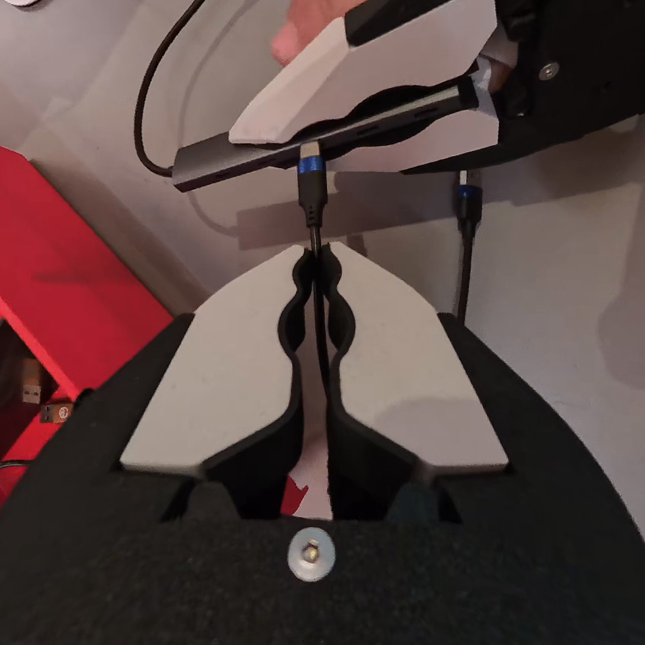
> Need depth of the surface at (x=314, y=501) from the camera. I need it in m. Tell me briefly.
0.232 m or so.
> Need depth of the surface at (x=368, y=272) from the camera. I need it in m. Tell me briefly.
0.109 m or so.
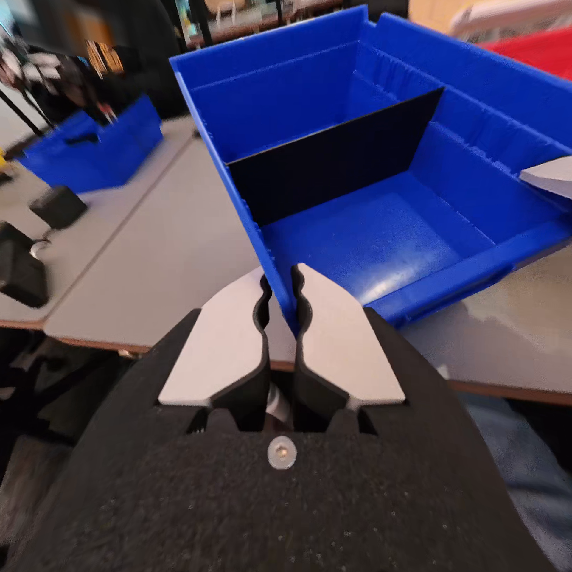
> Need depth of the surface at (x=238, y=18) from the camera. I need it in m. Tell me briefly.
1.987 m or so.
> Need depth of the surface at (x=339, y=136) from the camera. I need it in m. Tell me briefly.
0.198 m or so.
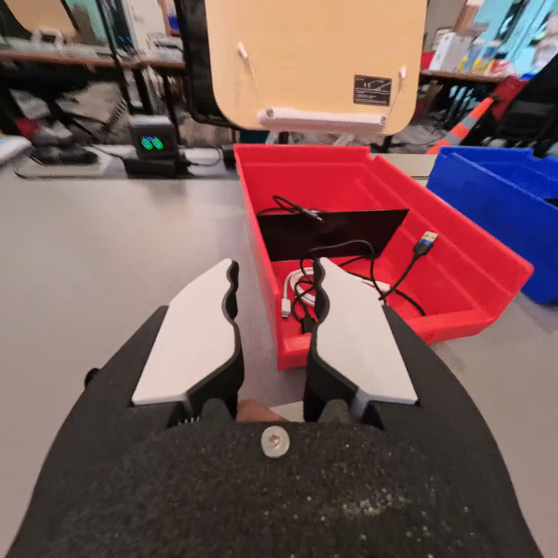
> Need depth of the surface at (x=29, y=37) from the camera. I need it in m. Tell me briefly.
1.728 m or so.
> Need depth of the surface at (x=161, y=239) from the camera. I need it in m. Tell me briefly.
0.329 m or so.
